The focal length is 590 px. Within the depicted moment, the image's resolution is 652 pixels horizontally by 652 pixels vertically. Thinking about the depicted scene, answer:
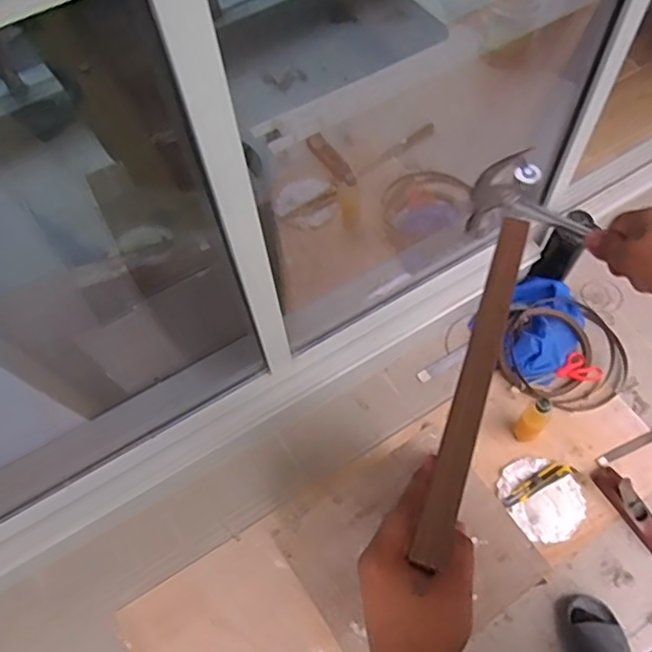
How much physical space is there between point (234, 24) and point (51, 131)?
0.633 metres

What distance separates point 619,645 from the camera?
1.089m

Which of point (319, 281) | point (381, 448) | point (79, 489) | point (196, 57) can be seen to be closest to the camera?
point (196, 57)

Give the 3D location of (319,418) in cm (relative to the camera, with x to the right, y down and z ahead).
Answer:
(-1.4, 20.9, 134.5)

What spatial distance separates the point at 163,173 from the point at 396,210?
0.698 meters

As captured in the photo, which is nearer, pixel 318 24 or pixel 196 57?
pixel 196 57

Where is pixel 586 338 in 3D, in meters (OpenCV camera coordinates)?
(0.614, 0.030, 1.398)

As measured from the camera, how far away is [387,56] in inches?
70.51

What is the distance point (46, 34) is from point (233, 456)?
4.745ft

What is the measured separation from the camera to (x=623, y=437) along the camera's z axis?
1.311m

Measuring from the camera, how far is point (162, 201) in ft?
5.716

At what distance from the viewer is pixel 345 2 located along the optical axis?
5.649 feet

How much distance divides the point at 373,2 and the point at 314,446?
4.147 feet

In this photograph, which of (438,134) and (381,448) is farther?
(438,134)

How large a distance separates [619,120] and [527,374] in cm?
77.2

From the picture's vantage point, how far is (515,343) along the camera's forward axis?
55.16 inches

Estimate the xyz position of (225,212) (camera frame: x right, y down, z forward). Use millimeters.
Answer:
(-137, -154, 805)

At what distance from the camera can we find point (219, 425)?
1.253 meters

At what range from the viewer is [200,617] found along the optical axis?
1192 mm

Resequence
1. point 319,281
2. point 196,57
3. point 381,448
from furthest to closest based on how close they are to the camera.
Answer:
point 319,281, point 381,448, point 196,57

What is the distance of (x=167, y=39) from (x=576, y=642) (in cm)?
120.2

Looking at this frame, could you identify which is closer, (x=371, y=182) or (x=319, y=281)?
(x=319, y=281)

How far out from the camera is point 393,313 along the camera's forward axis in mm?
1244
